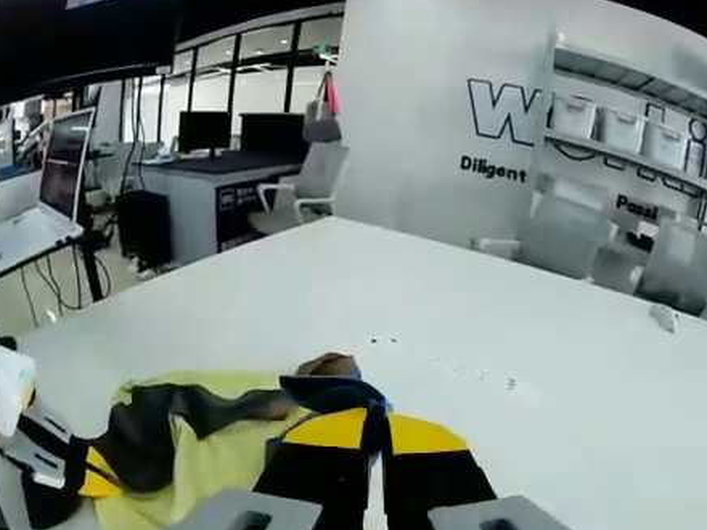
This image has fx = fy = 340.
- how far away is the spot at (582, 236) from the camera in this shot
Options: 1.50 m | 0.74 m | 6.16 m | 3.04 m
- 1.50 m
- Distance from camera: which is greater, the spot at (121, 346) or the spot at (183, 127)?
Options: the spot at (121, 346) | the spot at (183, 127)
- the spot at (183, 127)
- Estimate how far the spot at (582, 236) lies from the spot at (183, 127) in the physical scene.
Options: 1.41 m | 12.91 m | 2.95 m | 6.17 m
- 2.95 m
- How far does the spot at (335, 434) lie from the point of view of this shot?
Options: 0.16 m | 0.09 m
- 0.09 m
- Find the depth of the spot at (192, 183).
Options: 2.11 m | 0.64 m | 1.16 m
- 2.11 m
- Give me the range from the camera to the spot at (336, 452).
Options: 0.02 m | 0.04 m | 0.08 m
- 0.08 m
